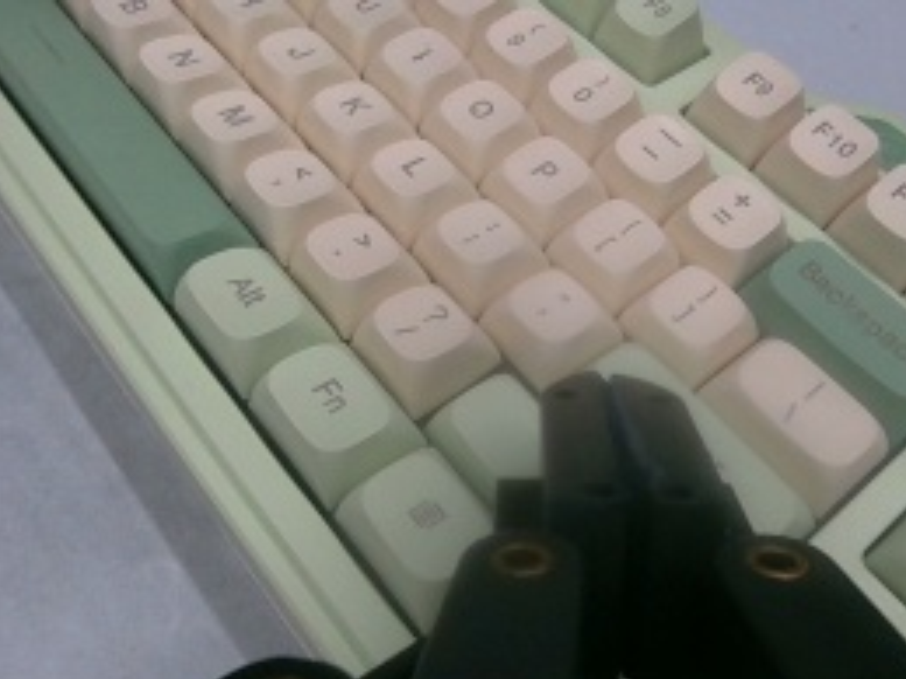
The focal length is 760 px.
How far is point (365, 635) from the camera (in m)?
0.10
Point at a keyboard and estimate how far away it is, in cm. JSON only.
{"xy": [379, 208], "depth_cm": 13.4}
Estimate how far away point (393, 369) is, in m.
0.12
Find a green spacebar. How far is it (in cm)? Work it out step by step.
Pixel: (159, 204)
Opposite edges: (58, 155), (130, 95)
Size in pixels = √((130 - 58)² + (155 - 95)²) = 94 px
Real size ≈ 1.7 cm
Depth = focal length × real size / size in pixels = 760 × 1.7 / 94 = 13.7 cm
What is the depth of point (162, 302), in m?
0.13
